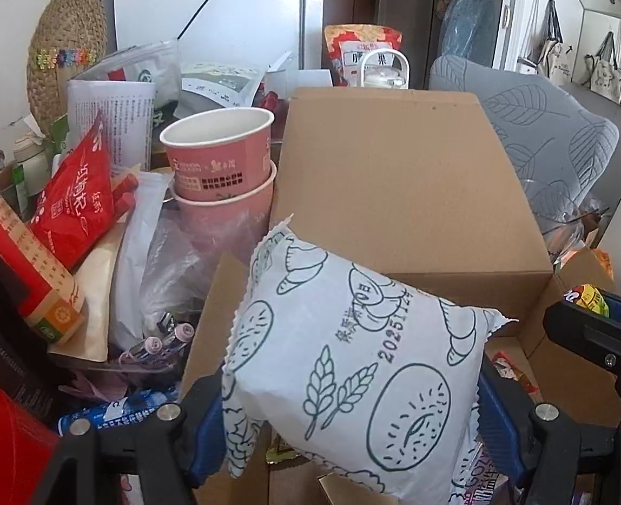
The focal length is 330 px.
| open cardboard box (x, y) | (404, 192) |
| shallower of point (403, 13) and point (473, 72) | point (473, 72) |
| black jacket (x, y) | no black jacket visible |
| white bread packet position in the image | (355, 371) |
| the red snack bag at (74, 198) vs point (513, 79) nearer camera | the red snack bag at (74, 198) |
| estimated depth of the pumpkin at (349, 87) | no pumpkin in this image |
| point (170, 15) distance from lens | 0.56 meters |
